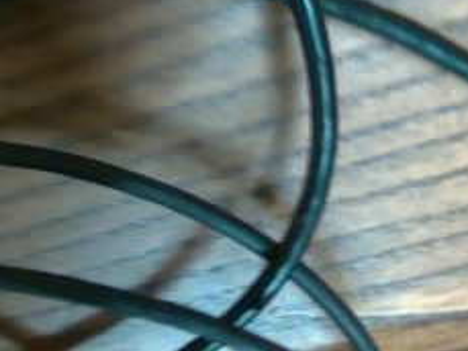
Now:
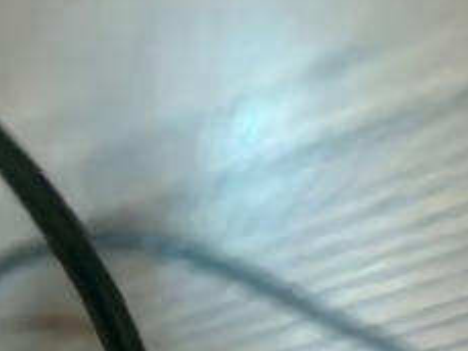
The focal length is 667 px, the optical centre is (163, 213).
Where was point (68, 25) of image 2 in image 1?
out of view
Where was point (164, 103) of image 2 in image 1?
out of view
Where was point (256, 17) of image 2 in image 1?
out of view
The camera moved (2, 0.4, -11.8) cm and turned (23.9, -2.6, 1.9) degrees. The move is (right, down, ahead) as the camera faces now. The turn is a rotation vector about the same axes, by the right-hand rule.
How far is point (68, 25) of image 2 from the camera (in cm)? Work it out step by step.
Same point in image 1: out of view, so can't triangulate
Depth by eye: about 24.3 cm
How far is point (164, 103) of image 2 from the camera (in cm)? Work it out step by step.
Same point in image 1: out of view, so can't triangulate
Depth by eye: about 24.2 cm
